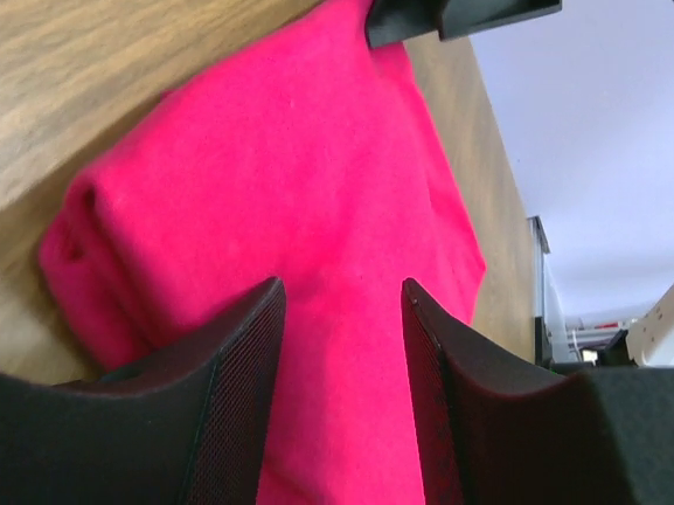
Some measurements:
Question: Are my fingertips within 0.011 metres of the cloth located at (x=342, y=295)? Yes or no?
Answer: no

